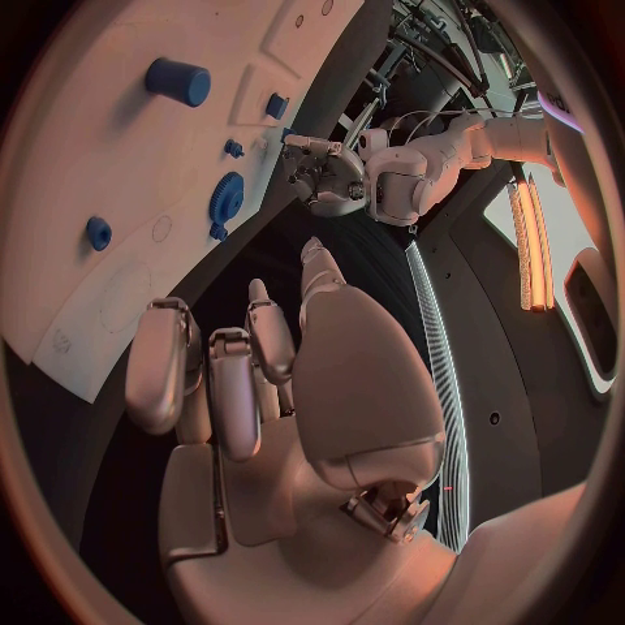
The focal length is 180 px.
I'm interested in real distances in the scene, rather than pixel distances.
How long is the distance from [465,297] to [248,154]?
208.3cm

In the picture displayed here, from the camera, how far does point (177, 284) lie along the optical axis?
21.5cm

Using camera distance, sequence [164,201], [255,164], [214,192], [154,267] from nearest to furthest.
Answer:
[164,201] < [154,267] < [214,192] < [255,164]

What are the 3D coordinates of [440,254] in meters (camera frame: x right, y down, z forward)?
(1.794, -0.620, 1.926)

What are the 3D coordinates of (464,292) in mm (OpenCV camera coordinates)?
(1655, -167, 1420)

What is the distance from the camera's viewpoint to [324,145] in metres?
0.20

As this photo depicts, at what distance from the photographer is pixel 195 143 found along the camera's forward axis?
10.6cm

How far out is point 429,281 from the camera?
6.258 ft

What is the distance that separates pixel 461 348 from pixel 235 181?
183.8 centimetres

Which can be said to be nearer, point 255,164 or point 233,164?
point 233,164

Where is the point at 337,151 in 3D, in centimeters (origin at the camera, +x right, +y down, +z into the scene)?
(4.2, -17.7, 20.3)

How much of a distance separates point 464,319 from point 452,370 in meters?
0.46

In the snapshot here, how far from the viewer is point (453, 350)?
1269mm

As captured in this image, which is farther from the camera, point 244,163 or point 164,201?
point 244,163

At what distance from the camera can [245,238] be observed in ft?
1.39

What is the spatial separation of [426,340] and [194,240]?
1.95 meters

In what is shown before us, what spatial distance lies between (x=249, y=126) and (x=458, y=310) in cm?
203.4

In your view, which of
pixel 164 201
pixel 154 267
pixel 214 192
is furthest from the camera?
pixel 214 192

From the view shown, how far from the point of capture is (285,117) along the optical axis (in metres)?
0.20

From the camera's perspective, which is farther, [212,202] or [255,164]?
[255,164]

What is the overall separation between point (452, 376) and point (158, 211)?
5.799ft

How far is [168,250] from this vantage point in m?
0.15

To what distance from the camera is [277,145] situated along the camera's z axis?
0.824ft
